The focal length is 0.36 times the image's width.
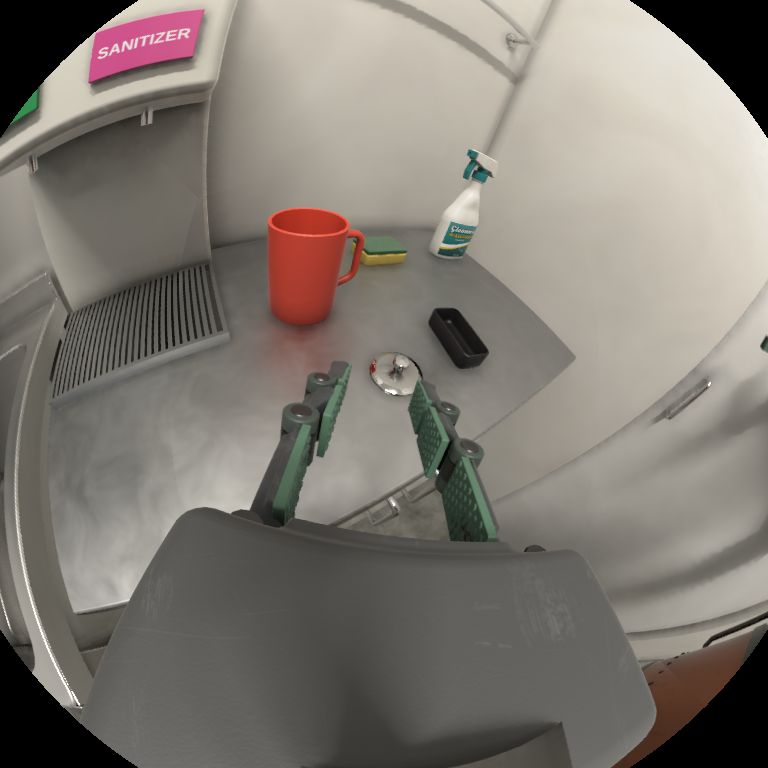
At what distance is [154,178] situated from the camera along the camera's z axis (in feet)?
0.656

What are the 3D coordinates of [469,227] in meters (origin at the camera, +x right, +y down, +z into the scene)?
(0.193, -0.352, 0.529)

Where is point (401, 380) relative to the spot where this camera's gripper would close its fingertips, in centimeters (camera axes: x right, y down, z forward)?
(2.2, -1.4, 15.3)

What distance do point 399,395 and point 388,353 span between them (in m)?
0.062

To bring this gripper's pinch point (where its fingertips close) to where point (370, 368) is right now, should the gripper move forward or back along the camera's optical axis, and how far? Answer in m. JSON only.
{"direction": "forward", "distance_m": 0.156}

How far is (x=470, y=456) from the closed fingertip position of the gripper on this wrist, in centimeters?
7.4

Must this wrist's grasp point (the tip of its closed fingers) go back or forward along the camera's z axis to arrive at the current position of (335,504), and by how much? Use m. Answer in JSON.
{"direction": "forward", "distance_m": 0.057}

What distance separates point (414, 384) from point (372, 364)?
56 mm

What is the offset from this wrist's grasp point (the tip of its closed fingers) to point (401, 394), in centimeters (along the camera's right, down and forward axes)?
(2.2, 0.2, 14.4)

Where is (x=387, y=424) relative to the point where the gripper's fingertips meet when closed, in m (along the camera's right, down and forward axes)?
(0.006, 0.033, 0.122)

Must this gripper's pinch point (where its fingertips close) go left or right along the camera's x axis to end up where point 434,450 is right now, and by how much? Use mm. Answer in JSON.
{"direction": "right", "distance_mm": 26}

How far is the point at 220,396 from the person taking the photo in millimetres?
257

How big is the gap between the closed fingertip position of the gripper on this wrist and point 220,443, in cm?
17.3

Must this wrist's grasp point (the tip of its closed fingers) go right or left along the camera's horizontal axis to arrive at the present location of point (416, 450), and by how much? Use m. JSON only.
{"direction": "right", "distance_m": 0.036}

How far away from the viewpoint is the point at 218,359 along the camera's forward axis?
0.924 feet

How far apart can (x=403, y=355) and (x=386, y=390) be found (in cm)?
6.3

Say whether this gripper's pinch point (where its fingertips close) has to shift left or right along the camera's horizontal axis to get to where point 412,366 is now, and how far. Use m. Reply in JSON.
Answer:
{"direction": "right", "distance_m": 0.038}

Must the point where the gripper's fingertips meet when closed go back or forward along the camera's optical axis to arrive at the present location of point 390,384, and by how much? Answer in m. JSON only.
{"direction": "forward", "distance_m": 0.146}

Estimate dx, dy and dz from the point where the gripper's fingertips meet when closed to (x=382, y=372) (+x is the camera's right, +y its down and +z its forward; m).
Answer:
(0.000, -0.024, 0.153)

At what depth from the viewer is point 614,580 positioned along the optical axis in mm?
556
